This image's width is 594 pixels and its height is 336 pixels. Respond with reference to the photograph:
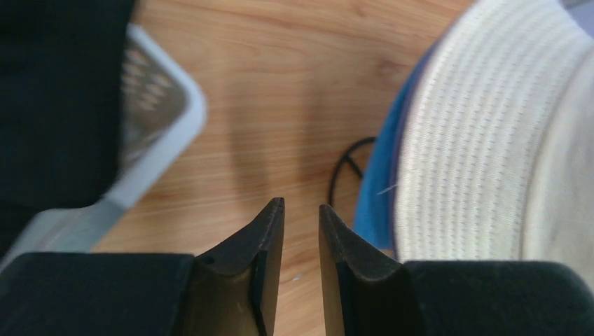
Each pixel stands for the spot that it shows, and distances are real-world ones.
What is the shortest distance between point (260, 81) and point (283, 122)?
41 millimetres

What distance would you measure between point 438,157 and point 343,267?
10.4cm

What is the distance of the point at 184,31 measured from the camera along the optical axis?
230mm

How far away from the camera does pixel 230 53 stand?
0.25 metres

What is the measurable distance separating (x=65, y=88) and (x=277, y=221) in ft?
0.29

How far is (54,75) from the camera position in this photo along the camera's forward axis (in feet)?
0.34

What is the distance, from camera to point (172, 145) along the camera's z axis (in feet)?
0.46

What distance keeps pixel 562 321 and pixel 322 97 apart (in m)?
0.28

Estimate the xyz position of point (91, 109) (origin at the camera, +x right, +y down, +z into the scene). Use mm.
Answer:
(-77, -22, 109)

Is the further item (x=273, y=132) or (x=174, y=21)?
(x=273, y=132)

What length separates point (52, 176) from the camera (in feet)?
0.38

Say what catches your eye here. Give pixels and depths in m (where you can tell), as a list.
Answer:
- blue hat (375, 190): 0.173 m
- black wire stand (337, 166)

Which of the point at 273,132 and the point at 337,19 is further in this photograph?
the point at 337,19

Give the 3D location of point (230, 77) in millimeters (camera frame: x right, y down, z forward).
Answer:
(-59, -77, 248)

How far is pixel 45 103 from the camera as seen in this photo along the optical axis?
0.11 m

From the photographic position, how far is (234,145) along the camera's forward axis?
0.810 ft

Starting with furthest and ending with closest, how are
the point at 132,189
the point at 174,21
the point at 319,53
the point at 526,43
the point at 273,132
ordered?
1. the point at 319,53
2. the point at 273,132
3. the point at 174,21
4. the point at 526,43
5. the point at 132,189

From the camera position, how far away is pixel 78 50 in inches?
3.96
